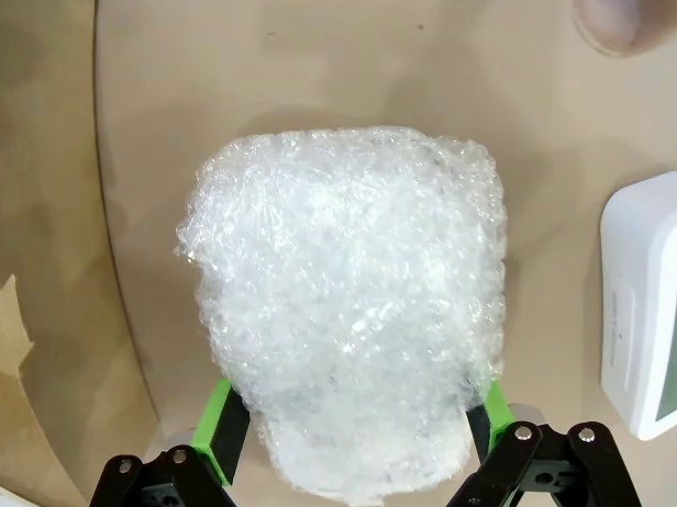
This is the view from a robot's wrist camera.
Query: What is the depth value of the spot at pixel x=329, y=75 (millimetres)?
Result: The camera is 142 mm from the spot at pixel x=329, y=75.
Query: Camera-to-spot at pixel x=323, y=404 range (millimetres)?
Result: It's roughly 114 mm from the lens.
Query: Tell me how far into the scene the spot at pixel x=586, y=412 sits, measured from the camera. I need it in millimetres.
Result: About 208 mm.
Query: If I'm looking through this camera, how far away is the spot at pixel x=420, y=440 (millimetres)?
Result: It's roughly 124 mm from the lens.
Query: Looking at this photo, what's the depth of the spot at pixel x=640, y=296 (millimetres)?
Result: Its depth is about 138 mm.
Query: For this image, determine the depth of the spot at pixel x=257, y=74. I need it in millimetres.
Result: The depth is 142 mm.
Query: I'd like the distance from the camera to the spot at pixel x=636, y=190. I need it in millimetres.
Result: That's 146 mm.
